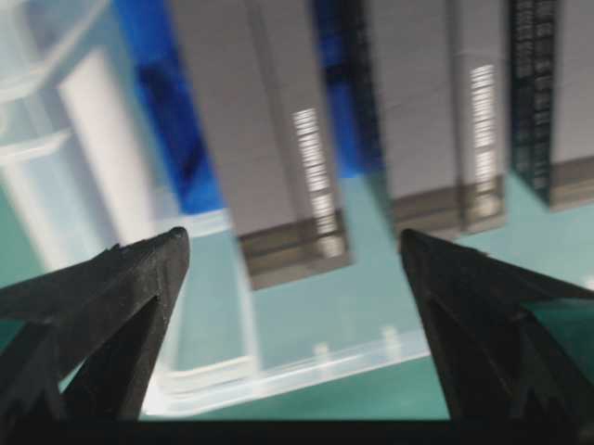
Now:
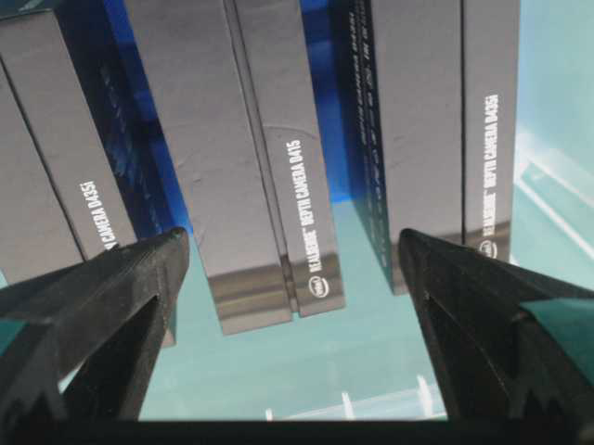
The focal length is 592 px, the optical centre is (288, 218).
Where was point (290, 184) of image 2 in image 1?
[475, 107]
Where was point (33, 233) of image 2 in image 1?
[253, 159]
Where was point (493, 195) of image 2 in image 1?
out of view
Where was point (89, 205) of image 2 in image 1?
[298, 132]
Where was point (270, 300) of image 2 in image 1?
[446, 220]
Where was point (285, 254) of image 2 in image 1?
[462, 175]
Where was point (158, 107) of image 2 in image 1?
[372, 39]
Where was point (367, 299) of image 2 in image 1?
[522, 222]
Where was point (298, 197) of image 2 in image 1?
[480, 120]
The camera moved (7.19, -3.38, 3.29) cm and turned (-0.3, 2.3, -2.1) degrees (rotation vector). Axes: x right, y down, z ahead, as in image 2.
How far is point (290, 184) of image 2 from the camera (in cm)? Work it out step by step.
Match in image 1: (475, 107)
Lens distortion: small
Without the rotation = (475, 107) rotated by (0.3, -2.3, 2.1) degrees = (453, 112)
Shift in x = 453 - 290 = 163 px
Pixels from centre = 453 - 288 = 165 px
Depth = (focal length × move right - pixels from centre × move ahead) / shift = (592 × 7.19 - 165 × 3.29) / 163 = (4256.48 - 542.85) / 163 = 3713.63 / 163 = 22.8 cm
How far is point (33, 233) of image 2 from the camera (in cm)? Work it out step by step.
Match in image 1: (253, 159)
Lens distortion: small
Without the rotation = (253, 159) rotated by (0.3, -2.3, 2.1) degrees = (231, 154)
Shift in x = 231 - 33 = 198 px
Pixels from centre = 231 - 288 = -57 px
Depth = (focal length × move right - pixels from centre × move ahead) / shift = (592 × 7.19 - (-57) × 3.29) / 198 = (4256.48 - (-187.53)) / 198 = 4444.01 / 198 = 22.4 cm
